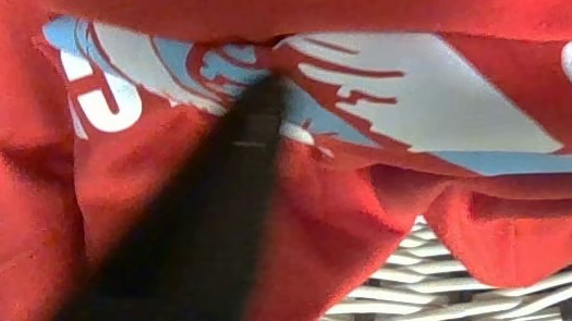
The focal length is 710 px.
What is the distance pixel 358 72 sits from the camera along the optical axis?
13.1 centimetres

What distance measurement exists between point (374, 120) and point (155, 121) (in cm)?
8.1

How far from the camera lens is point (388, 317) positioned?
0.273 metres

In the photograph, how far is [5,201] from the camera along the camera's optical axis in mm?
222

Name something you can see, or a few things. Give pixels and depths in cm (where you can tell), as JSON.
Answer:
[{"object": "laundry basket", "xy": [520, 310], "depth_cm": 26.0}, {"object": "printed chest", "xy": [426, 109]}]

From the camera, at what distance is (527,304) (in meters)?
0.256

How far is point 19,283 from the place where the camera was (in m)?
0.229

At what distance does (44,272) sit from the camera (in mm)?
231

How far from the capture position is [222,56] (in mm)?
142

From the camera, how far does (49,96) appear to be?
217mm

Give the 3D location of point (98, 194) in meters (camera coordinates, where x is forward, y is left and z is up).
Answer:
(0.215, 0.050, -0.009)

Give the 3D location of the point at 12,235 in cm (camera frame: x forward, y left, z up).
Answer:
(22.5, 7.4, -2.1)

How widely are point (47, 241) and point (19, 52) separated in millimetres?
54
